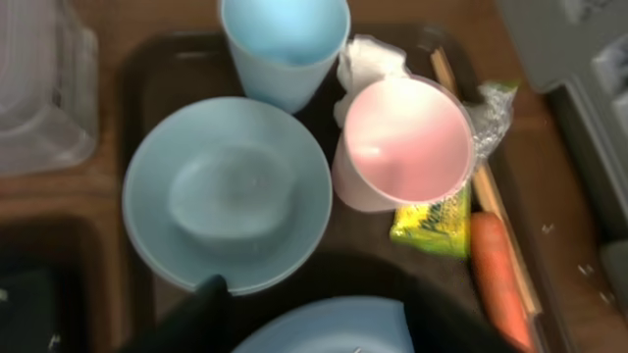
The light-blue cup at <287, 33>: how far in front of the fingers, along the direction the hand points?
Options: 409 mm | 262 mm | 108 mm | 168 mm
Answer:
168 mm
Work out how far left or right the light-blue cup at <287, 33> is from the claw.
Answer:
20 mm to the left
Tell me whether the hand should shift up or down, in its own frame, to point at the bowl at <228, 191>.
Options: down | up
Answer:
down
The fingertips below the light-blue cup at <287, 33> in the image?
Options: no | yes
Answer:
yes
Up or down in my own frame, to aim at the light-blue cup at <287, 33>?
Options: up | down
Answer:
up
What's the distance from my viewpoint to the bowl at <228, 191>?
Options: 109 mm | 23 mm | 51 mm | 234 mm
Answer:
234 mm
